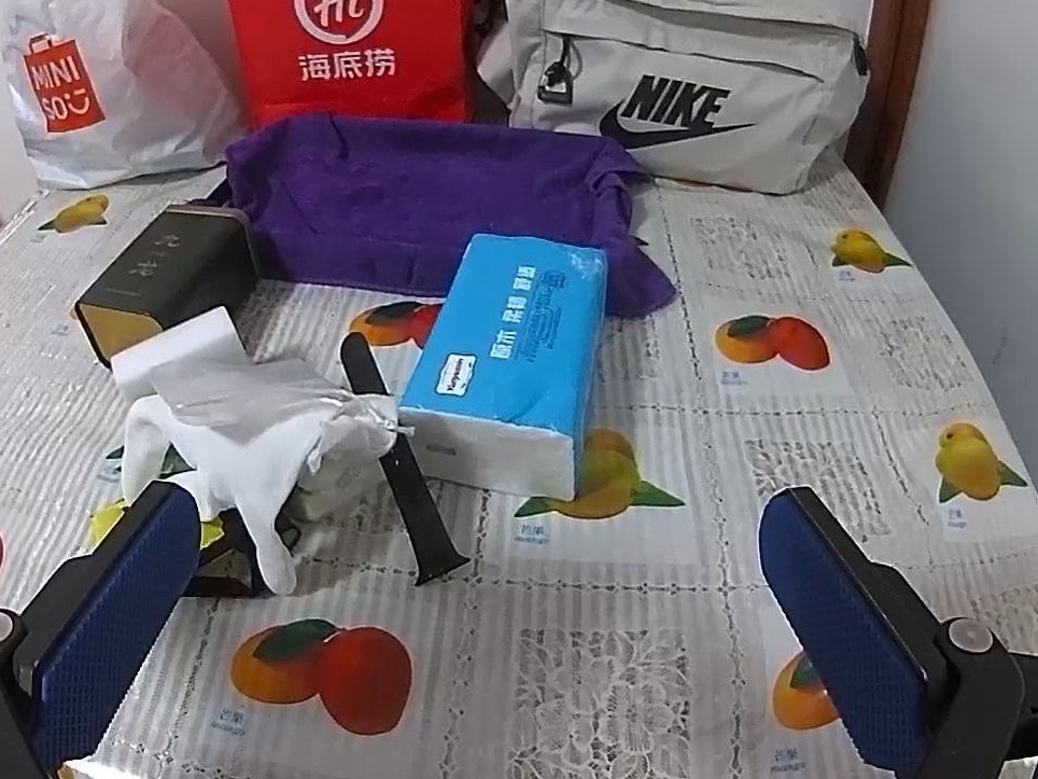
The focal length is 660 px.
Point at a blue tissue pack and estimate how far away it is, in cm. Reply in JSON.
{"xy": [494, 400], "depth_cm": 31.5}
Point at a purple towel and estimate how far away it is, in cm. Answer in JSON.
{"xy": [350, 200], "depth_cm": 56.3}
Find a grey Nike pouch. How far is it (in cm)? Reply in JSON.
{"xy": [715, 83], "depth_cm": 54.0}
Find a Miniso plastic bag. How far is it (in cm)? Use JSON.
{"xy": [117, 93], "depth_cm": 53.4}
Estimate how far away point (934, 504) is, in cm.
30.6
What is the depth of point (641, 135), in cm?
57.2
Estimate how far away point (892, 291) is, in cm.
46.7
